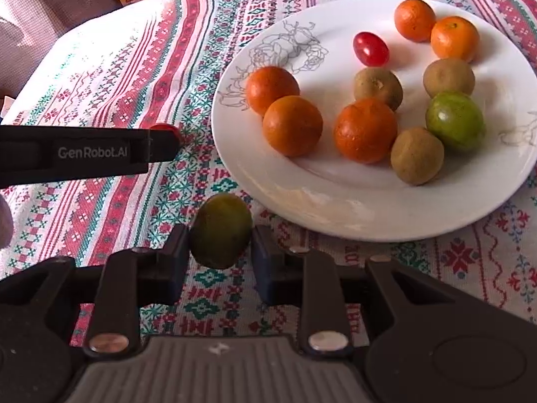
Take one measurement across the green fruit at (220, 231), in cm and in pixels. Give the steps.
Real span ~ 2.9 cm
Endpoints: (207, 266), (235, 195)
Apparent span = sqrt((235 - 207)**2 + (266 - 195)**2) = 76 px
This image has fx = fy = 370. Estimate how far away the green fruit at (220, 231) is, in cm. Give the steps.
Distance = focal length * real span / apparent span = 370 * 2.9 / 76 = 14.1 cm
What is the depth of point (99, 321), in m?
0.063
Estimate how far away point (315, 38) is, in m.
0.257
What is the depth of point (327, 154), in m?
0.190
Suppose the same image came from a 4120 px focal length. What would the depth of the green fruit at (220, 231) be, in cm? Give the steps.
Distance = focal length * real span / apparent span = 4120 * 2.9 / 76 = 157.2 cm
